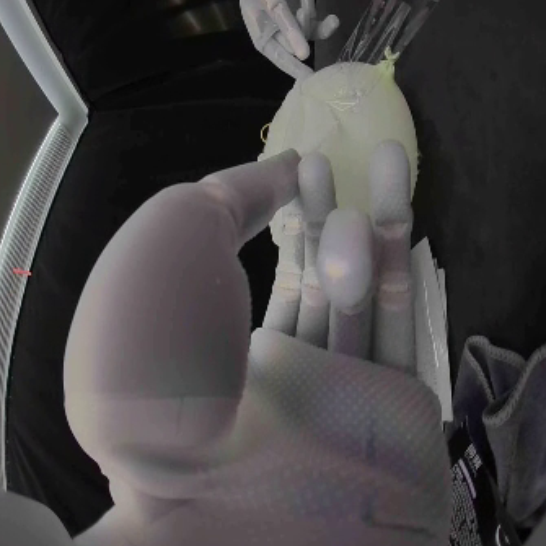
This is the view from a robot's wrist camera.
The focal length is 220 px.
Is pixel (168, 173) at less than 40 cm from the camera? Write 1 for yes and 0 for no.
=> 0
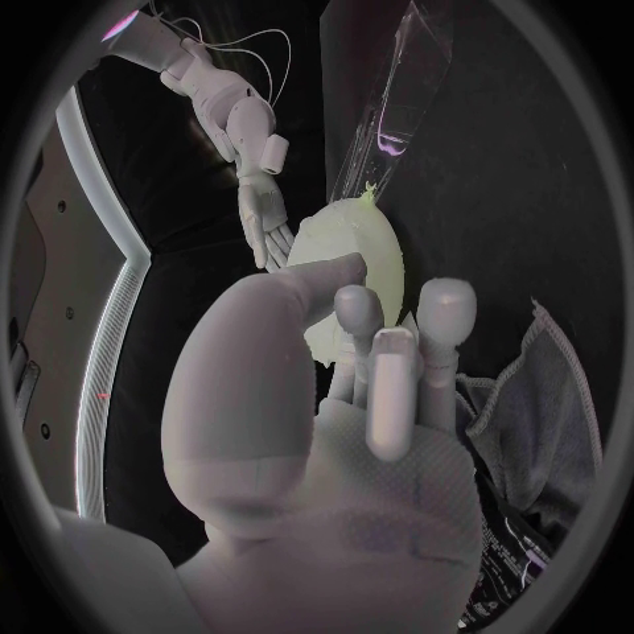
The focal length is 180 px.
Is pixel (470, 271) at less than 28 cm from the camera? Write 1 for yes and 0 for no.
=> 1
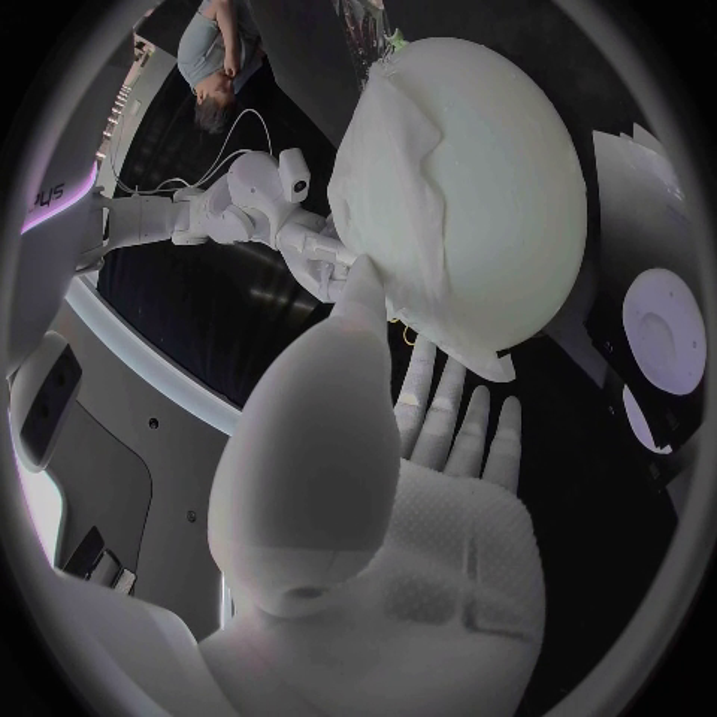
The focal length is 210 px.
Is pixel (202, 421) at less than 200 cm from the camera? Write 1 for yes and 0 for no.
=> 1
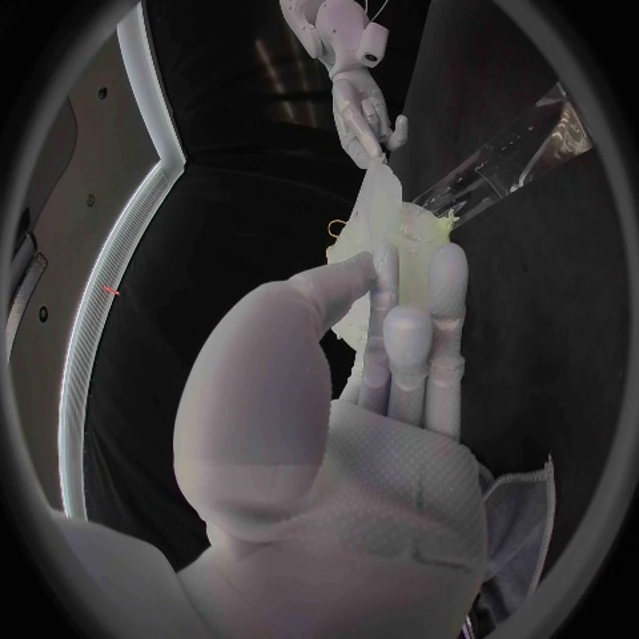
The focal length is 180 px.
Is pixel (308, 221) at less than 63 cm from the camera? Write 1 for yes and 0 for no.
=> 0
